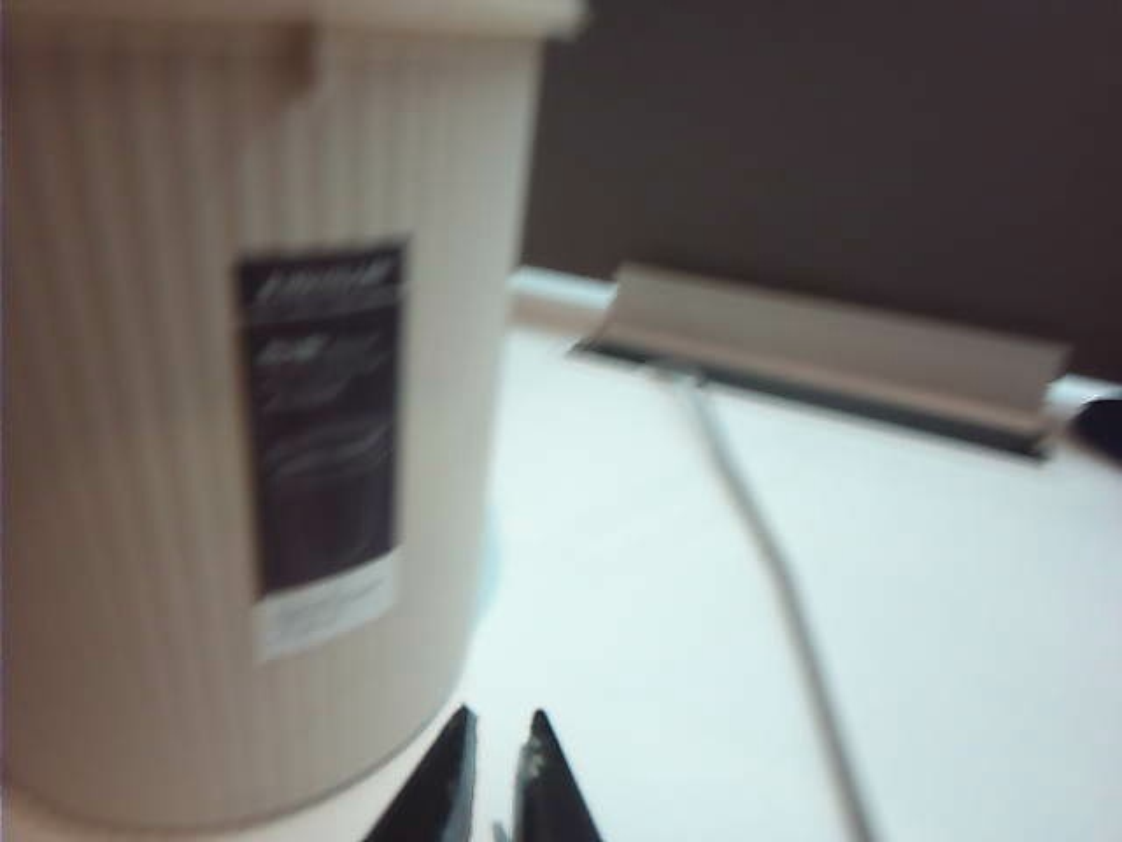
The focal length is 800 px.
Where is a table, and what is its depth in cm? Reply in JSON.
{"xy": [703, 614], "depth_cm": 38.3}
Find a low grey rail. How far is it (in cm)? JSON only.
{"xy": [842, 351], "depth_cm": 67.7}
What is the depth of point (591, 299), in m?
0.81
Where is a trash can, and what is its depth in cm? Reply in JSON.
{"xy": [141, 441], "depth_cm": 19.4}
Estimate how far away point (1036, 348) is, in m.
0.62
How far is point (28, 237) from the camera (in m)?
0.17
